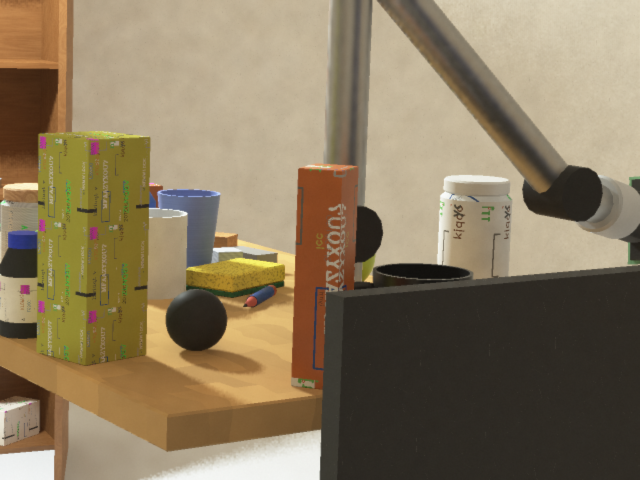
Question: is the camera less than 2 m away from the point at (37, 457)
Answer: No.

Question: How far is the box @ (321, 260) from me, looking through this camera in m? Roughly is fine.
Answer: 1.3 m.

Question: How far away does the sponge @ (235, 277) sit from the point where this was shot in m? Roughly is fine.
Answer: 1.7 m.

Question: Quick check: how far is the box @ (321, 260) from the sponge @ (235, 277) in m? Roughly is fine.
Answer: 0.4 m.

Question: Not the pixel distance, the real one: how far is the point at (425, 271) from the bottle @ (19, 286) in m? Roughly is fine.
Answer: 0.4 m.

Question: What distance is the point at (288, 169) from the camera at in m? Roughly is fine.
Answer: 4.1 m.

Question: Work out how far the bottle @ (19, 286) is from the camera's viewpoint. In m, please. Roughly is fine.
Answer: 1.5 m.

Question: What's the length of the vector from the point at (109, 301) to the point at (485, 264) in m? Roughly is fine.
Answer: 0.4 m.

